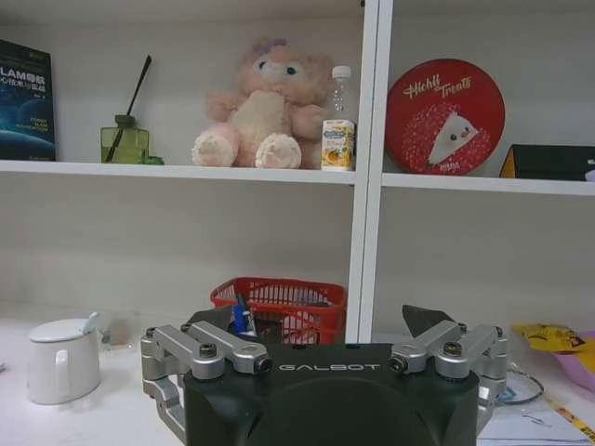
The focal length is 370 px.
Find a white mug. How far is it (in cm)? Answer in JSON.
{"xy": [62, 372], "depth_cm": 48.1}
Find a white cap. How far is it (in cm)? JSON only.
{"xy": [341, 70], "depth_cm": 53.9}
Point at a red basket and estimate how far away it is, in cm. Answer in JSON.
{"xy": [309, 308], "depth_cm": 60.8}
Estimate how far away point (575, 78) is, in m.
0.680
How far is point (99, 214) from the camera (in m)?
0.864
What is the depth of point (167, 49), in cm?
79.4
